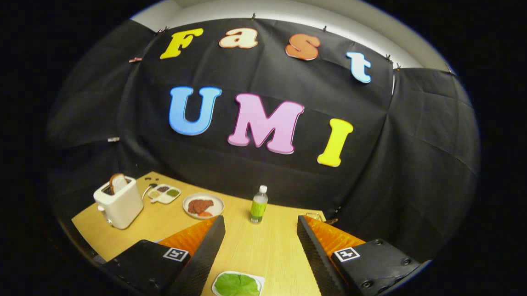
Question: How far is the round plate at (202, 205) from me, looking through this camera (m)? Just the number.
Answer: 0.621

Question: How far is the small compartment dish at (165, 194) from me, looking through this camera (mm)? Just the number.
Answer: 630

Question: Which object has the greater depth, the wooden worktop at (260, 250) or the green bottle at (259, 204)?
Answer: green bottle

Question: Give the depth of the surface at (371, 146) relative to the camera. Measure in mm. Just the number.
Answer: 777

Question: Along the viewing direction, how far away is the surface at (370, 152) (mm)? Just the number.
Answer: 785

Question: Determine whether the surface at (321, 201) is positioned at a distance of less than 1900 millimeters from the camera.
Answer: Yes.

